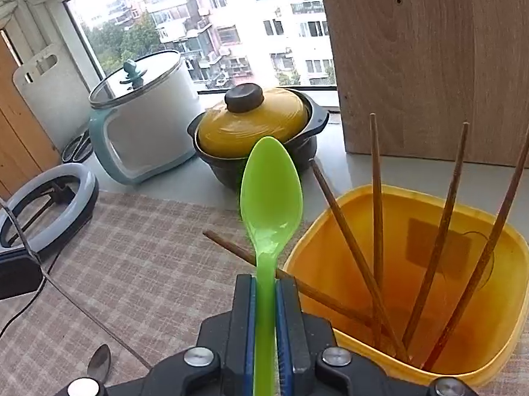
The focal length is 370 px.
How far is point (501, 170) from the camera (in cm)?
40.0
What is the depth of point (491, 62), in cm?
33.7
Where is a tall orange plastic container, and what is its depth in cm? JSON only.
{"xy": [484, 340], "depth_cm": 21.5}
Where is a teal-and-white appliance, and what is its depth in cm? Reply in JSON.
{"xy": [142, 109], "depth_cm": 51.8}
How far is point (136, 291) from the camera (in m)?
0.42
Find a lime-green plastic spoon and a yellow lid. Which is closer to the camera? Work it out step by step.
Lime-green plastic spoon: at (270, 201), depth: about 13.3 cm
Yellow lid: at (250, 115), depth: about 45.1 cm
Comparison: 13.3 < 45.1
Closer to the camera: lime-green plastic spoon
